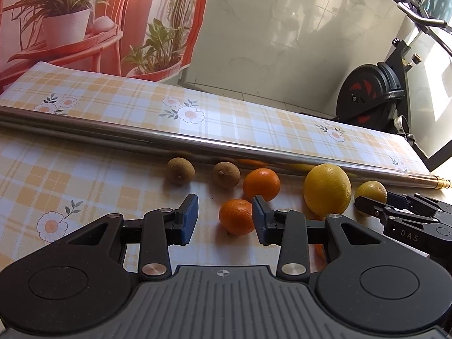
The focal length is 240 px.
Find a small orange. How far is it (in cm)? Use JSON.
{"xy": [236, 216], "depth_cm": 19.4}
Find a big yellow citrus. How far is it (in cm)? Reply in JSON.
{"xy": [327, 193], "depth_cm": 22.5}
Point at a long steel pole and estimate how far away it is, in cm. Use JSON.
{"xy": [164, 140], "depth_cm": 24.1}
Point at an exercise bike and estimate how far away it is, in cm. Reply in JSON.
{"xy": [370, 95], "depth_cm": 107.5}
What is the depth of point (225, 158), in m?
0.26
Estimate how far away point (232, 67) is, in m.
1.32
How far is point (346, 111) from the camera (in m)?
1.26
